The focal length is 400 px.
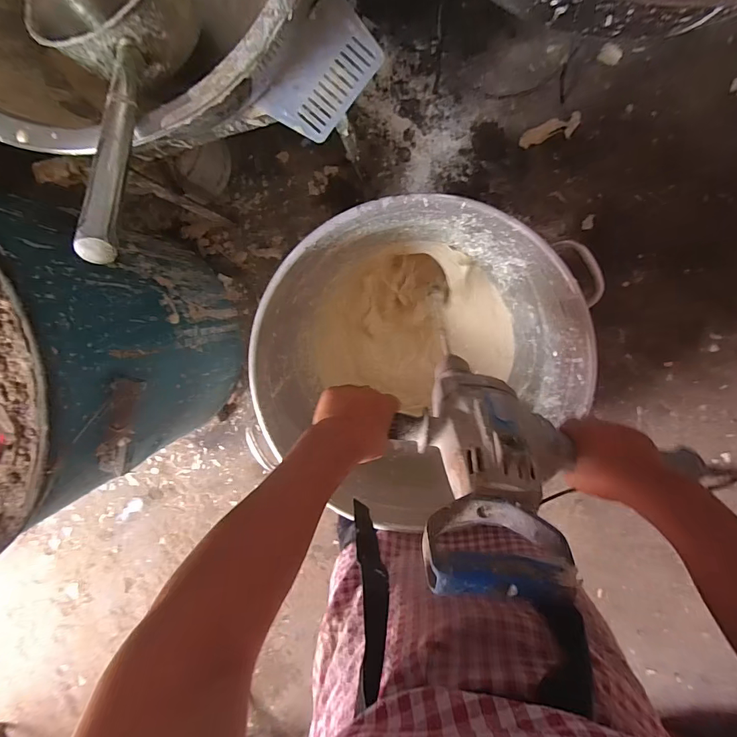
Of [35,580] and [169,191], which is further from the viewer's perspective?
[35,580]

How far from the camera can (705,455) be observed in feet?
3.68

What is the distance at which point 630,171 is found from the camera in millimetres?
1024

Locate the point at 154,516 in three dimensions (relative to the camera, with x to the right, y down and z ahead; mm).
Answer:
(-685, 475, 1270)

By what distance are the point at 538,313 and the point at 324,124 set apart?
1.598 ft

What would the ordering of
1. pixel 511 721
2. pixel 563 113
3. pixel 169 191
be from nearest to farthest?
pixel 511 721 → pixel 169 191 → pixel 563 113

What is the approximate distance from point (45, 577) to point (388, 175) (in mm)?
1712

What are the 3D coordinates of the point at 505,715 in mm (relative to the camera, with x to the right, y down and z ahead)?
(77, 195, 224)

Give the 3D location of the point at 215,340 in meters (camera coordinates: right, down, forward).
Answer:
(-0.364, -0.066, 0.944)

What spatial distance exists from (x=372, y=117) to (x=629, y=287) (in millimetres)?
815

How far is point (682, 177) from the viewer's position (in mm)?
1013

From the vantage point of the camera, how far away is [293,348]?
81.3 centimetres

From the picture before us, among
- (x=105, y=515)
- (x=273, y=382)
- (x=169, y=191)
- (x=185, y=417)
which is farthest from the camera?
(x=105, y=515)

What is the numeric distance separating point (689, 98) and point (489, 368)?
0.84 m

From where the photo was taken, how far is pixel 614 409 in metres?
1.12

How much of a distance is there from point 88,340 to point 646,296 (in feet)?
4.13

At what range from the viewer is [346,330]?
107.4cm

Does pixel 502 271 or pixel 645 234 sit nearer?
pixel 502 271

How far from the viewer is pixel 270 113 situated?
1.841ft

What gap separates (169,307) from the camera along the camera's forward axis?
0.77 metres

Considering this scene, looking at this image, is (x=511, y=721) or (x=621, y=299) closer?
(x=511, y=721)

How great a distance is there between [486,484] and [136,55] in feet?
1.98

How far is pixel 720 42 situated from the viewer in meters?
0.95
